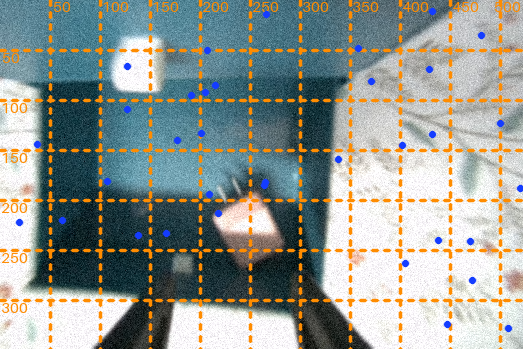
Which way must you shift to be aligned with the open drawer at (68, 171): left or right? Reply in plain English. Left.
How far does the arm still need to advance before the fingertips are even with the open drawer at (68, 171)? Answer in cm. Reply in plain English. Approx. 8 centimeters.
